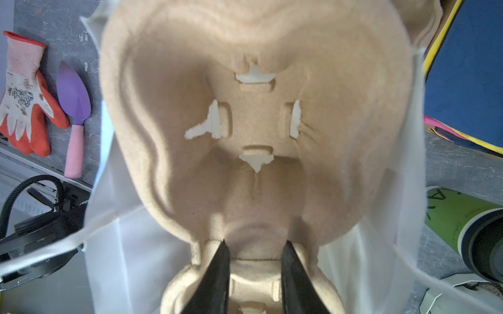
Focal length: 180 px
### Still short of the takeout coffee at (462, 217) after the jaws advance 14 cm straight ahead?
No.

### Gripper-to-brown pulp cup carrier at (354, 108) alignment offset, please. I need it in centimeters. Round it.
Right 4 cm and up 7 cm.

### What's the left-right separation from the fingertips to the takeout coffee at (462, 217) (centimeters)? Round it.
Right 27 cm.

